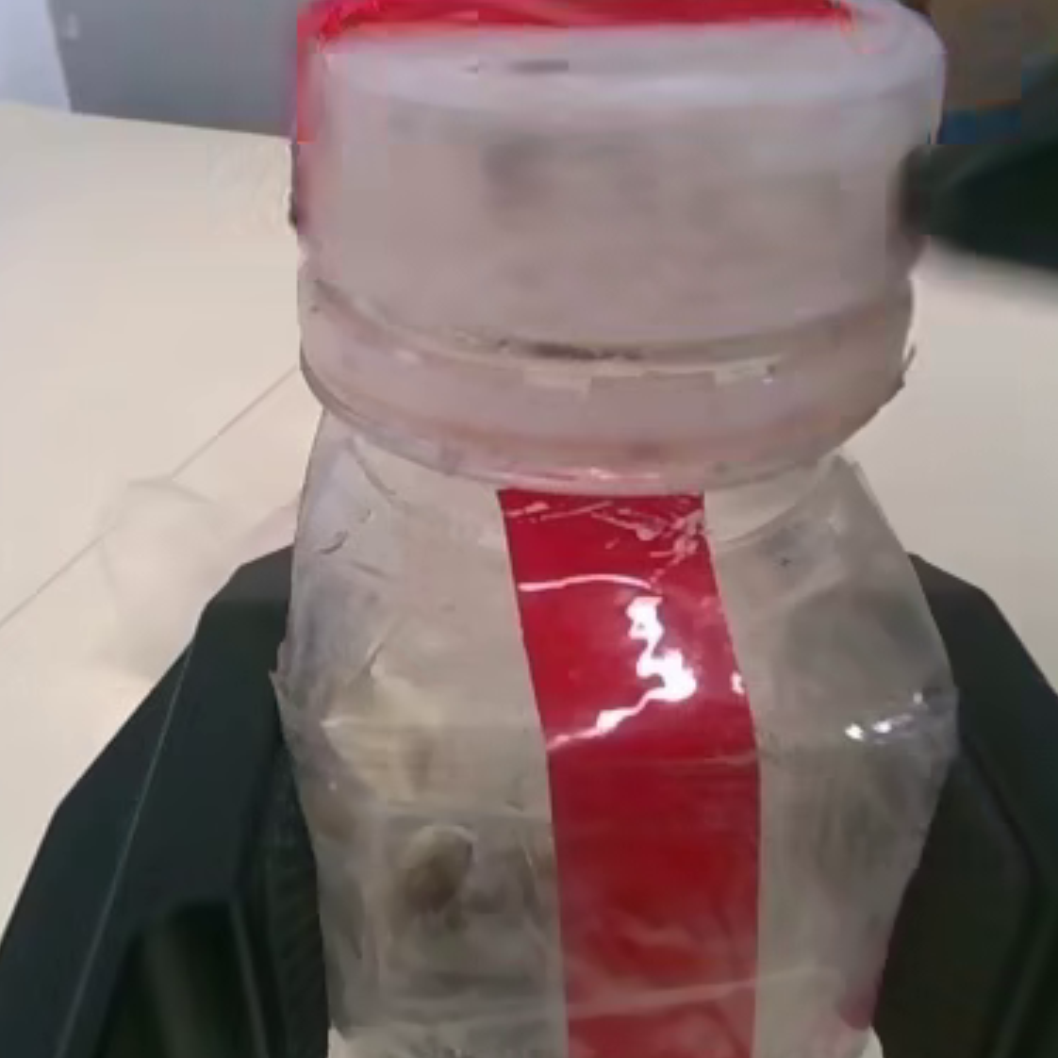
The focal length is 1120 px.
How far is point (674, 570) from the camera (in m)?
0.062
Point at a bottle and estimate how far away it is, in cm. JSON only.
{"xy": [620, 700], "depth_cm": 5.9}
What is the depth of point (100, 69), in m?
0.805
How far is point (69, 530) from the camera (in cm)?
33.8
